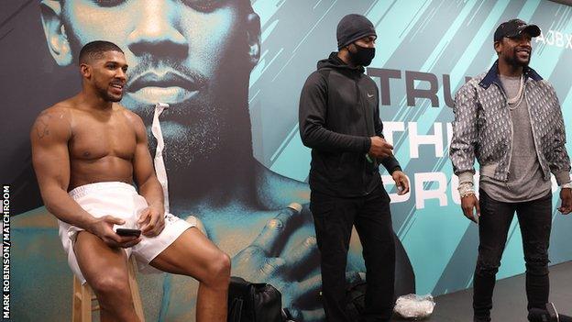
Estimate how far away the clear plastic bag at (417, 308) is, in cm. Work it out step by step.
Endpoints: (394, 306), (435, 307)
Real span ≈ 23.8 cm
Apparent span = √((435 - 394)² + (307 - 306)²) = 41 px
Focal length ≈ 500 px
Depth = focal length × real span / apparent span = 500 × 23.8 / 41 = 290.2 cm
